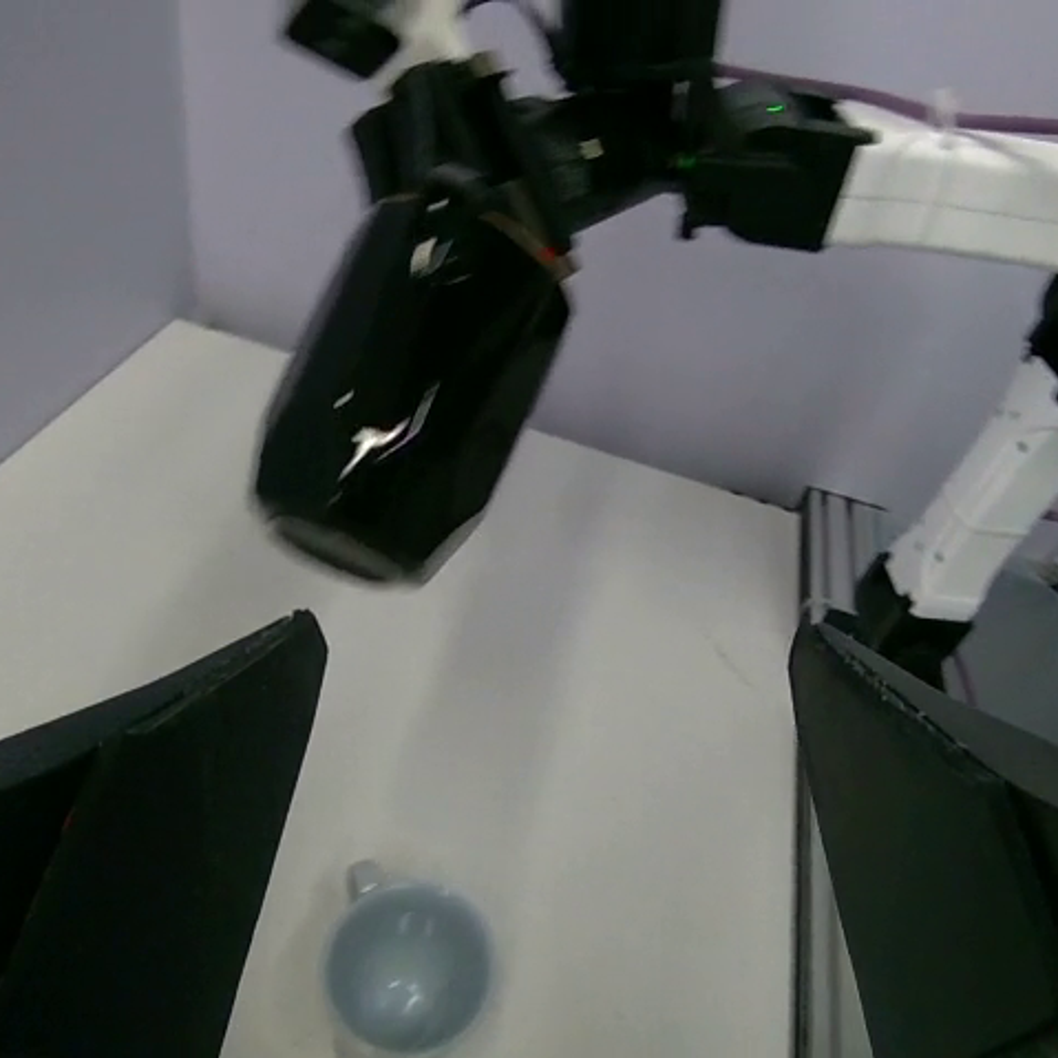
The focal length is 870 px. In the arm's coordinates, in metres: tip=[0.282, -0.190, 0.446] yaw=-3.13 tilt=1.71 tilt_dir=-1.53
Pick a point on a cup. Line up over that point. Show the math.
Cup: pixel (409, 948)
Where the gripper would land: below the image
Error right in the image ≈ -0.012 m
Error up in the image ≈ 0.098 m
Image right, in the arm's axes = (cos(yaw), sin(yaw)) = (cos(-3.13), sin(-3.13)) = (-1.000, -0.012)
Image up, in the arm's axes = (-sin(yaw), cos(yaw)) = (0.012, -1.000)
Move = error right · image right + error up · image up = -0.012 · (-1.000, -0.012) + 0.098 · (0.012, -1.000) = (0.013, -0.098) m
Goal = tip + move = (0.282, -0.190) + (0.013, -0.098) = (0.295, -0.288) m
Distance to move = √(0.013² + (-0.098)²) = 0.099 m
Lined up already (within 0.02 m)? 0.099 ≥ 0.02, so no
